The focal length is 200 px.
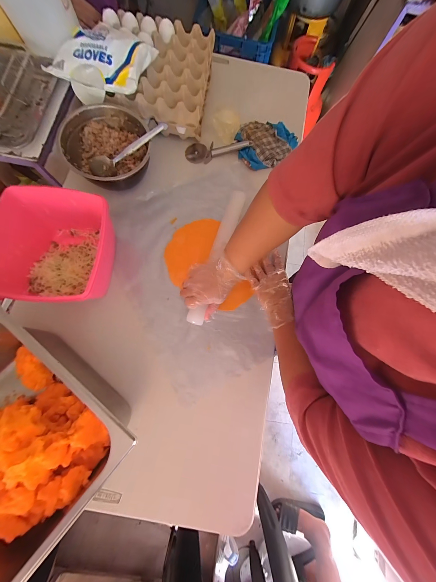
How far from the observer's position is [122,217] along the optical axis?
1.677 ft

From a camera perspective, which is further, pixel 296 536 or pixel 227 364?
pixel 296 536

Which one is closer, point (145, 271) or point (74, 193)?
point (74, 193)

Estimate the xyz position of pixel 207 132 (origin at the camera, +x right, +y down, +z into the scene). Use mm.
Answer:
(-29, -447, 578)

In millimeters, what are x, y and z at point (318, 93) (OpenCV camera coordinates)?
(484, -948, 982)

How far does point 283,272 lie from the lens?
47.3cm

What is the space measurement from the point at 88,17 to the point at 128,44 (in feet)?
0.781

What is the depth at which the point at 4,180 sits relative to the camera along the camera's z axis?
1.977 ft

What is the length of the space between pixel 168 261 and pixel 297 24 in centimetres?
139.7

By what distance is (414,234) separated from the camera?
0.110m

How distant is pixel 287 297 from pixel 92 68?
2.231ft

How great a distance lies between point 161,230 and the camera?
518mm

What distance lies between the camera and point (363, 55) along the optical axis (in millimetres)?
950

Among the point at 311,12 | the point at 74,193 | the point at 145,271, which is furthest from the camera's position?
the point at 311,12

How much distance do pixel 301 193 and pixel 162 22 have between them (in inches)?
25.85

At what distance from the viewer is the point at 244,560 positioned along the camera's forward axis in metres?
0.980

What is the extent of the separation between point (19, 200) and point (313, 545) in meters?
1.732

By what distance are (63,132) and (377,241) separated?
62.3cm

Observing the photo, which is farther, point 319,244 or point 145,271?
point 145,271

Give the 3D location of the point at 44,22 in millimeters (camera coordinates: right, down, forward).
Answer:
(-362, -559, 427)

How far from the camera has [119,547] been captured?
1.004 metres

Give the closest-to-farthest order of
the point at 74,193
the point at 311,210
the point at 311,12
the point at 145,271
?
the point at 311,210, the point at 74,193, the point at 145,271, the point at 311,12

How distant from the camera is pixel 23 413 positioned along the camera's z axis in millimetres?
322
